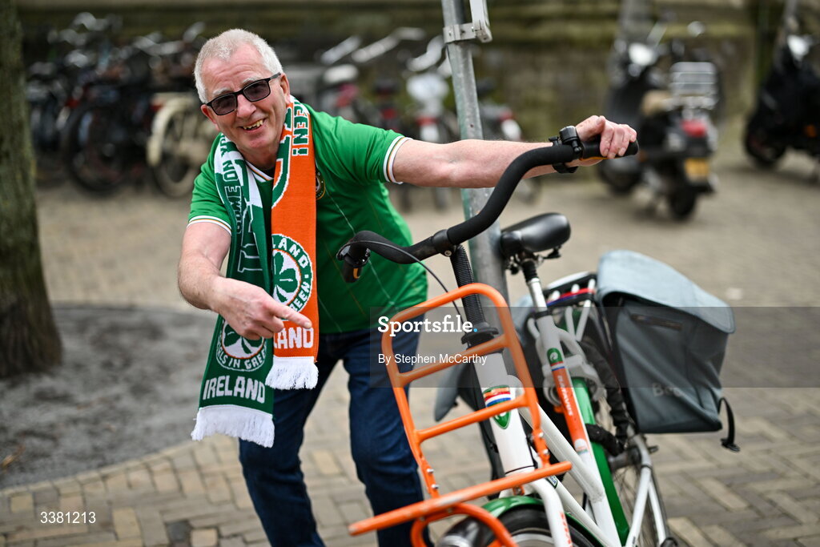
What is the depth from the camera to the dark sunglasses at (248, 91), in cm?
234.5
